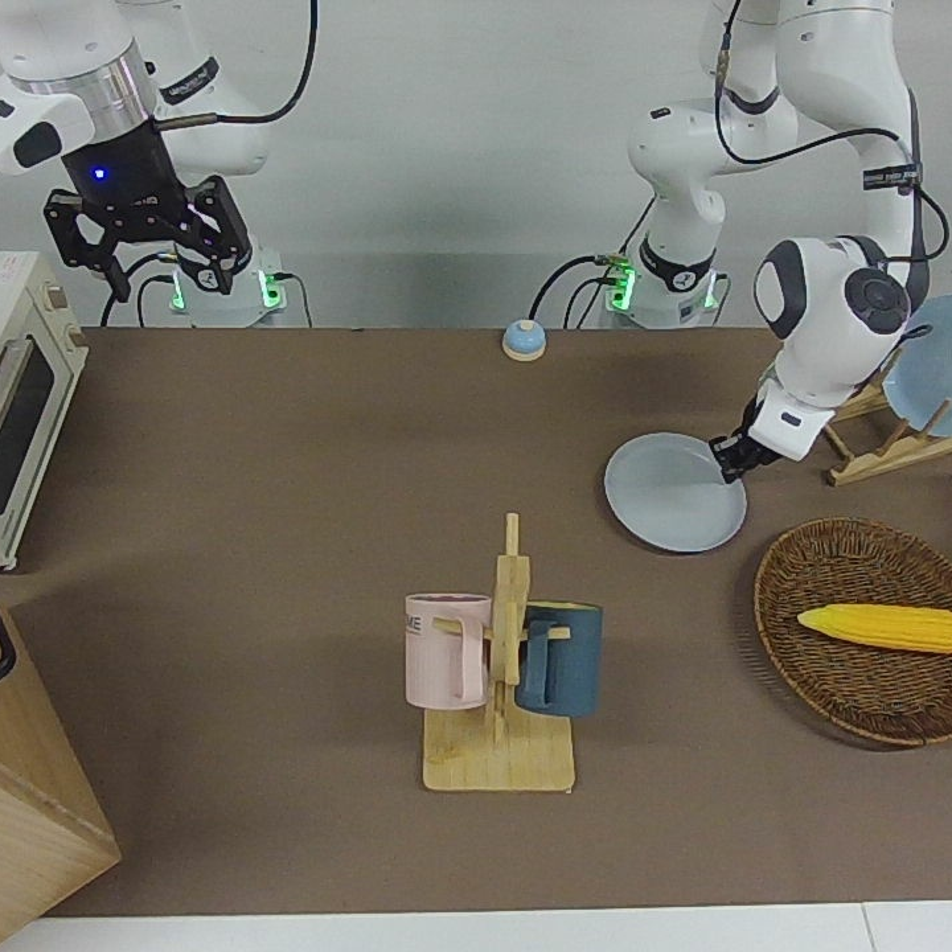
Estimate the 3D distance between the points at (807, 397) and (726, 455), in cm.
15.6
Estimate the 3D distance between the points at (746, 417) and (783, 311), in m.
0.154
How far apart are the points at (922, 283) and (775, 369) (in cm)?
17.3
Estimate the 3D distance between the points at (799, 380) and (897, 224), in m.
0.201
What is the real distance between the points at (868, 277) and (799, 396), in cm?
13.9
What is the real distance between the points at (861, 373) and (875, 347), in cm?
3.9
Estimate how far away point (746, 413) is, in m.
0.973
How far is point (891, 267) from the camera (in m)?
0.859
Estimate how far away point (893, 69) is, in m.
0.814
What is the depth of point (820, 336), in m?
0.816
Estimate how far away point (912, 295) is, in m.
0.869
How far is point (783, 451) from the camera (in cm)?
88.2
